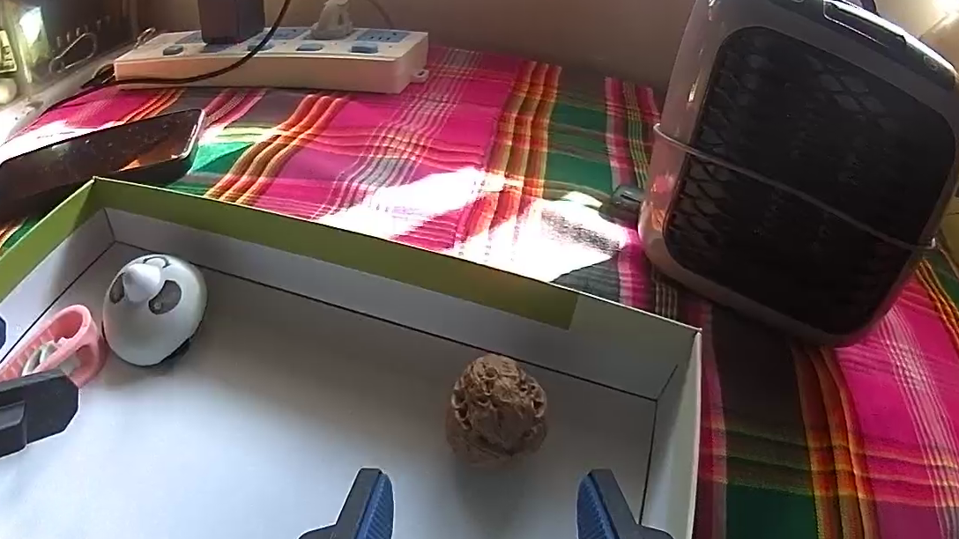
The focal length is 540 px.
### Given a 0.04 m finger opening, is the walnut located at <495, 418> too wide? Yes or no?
No.

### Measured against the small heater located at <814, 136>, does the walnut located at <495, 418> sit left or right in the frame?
left

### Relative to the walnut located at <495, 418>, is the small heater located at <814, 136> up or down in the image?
up

